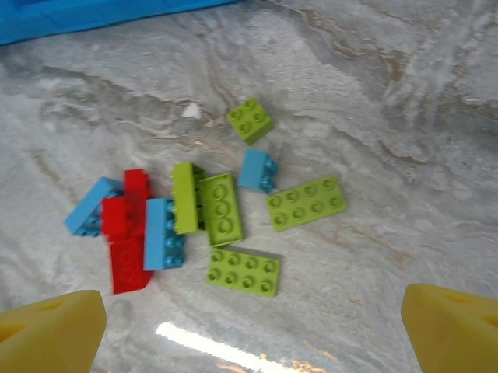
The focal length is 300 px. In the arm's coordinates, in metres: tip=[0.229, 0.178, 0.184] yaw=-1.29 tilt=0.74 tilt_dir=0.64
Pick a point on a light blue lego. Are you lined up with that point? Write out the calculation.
Light blue lego: pixel (83, 221)
Going straight down, the gripper lands at: (316, 276)
Gap right in the picture ~ -0.220 m
Gap up in the picture ~ 0.053 m
Picture right, in the arm's axes = (cos(yaw), sin(yaw)) = (cos(-1.29), sin(-1.29)) = (0.277, -0.961)
Picture up, in the arm's axes = (-sin(yaw), cos(yaw)) = (0.961, 0.277)
Move = gap right * picture right + gap up * picture up = -0.220 * (0.277, -0.961) + 0.053 * (0.961, 0.277) = (-0.010, 0.226) m
Target = tip + move = (0.229, 0.178) + (-0.010, 0.226) = (0.219, 0.404) m
Length of the move = sqrt((-0.010)**2 + 0.226**2) = 0.226 m
Lined up (within 0.02 m)? 0.226 >= 0.02, so no
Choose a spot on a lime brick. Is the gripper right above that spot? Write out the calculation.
Lime brick: pixel (315, 200)
Going straight down, the gripper lands at: (316, 276)
Gap right in the picture ~ 0.004 m
Gap up in the picture ~ 0.062 m
Picture right, in the arm's axes = (cos(yaw), sin(yaw)) = (cos(-1.29), sin(-1.29)) = (0.277, -0.961)
Picture up, in the arm's axes = (-sin(yaw), cos(yaw)) = (0.961, 0.277)
Move = gap right * picture right + gap up * picture up = 0.004 * (0.277, -0.961) + 0.062 * (0.961, 0.277) = (0.061, 0.013) m
Target = tip + move = (0.229, 0.178) + (0.061, 0.013) = (0.290, 0.191) m
Length of the move = sqrt(0.061**2 + 0.013**2) = 0.062 m
Lined up (within 0.02 m)? 0.062 >= 0.02, so no
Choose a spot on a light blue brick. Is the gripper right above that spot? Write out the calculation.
Light blue brick: pixel (260, 169)
Going straight down, the gripper lands at: (316, 276)
Gap right in the picture ~ -0.036 m
Gap up in the picture ~ 0.087 m
Picture right, in the arm's axes = (cos(yaw), sin(yaw)) = (cos(-1.29), sin(-1.29)) = (0.277, -0.961)
Picture up, in the arm's axes = (-sin(yaw), cos(yaw)) = (0.961, 0.277)
Move = gap right * picture right + gap up * picture up = -0.036 * (0.277, -0.961) + 0.087 * (0.961, 0.277) = (0.074, 0.059) m
Target = tip + move = (0.229, 0.178) + (0.074, 0.059) = (0.303, 0.237) m
Length of the move = sqrt(0.074**2 + 0.059**2) = 0.095 m
Lined up (within 0.02 m)? 0.095 >= 0.02, so no
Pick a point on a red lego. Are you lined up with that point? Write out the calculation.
Red lego: pixel (130, 277)
Going straight down, the gripper lands at: (316, 276)
Gap right in the picture ~ -0.167 m
Gap up in the picture ~ -0.001 m
Picture right, in the arm's axes = (cos(yaw), sin(yaw)) = (cos(-1.29), sin(-1.29)) = (0.277, -0.961)
Picture up, in the arm's axes = (-sin(yaw), cos(yaw)) = (0.961, 0.277)
Move = gap right * picture right + gap up * picture up = -0.167 * (0.277, -0.961) + (-0.001) * (0.961, 0.277) = (-0.047, 0.160) m
Target = tip + move = (0.229, 0.178) + (-0.047, 0.160) = (0.182, 0.338) m
Length of the move = sqrt((-0.047)**2 + 0.160**2) = 0.167 m
Lined up (within 0.02 m)? 0.167 >= 0.02, so no
